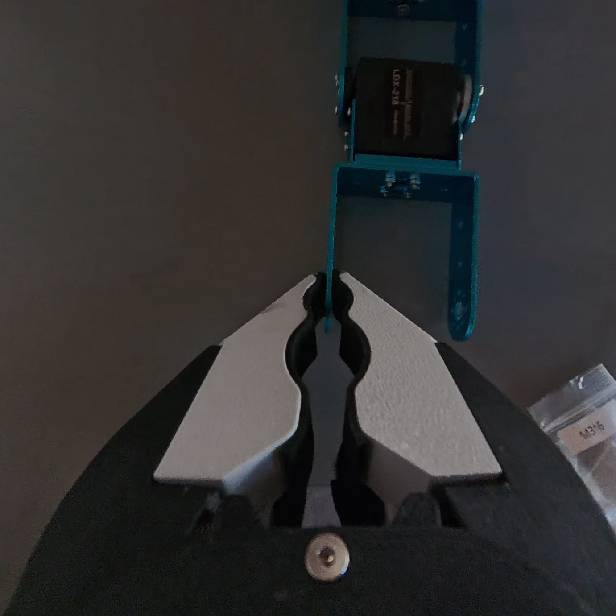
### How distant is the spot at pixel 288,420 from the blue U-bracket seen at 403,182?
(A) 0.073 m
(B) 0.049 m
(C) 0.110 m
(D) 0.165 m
(C) 0.110 m

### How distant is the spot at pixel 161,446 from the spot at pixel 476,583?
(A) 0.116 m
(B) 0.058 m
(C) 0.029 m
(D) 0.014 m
(B) 0.058 m

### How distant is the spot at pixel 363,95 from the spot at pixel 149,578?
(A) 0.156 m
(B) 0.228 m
(A) 0.156 m

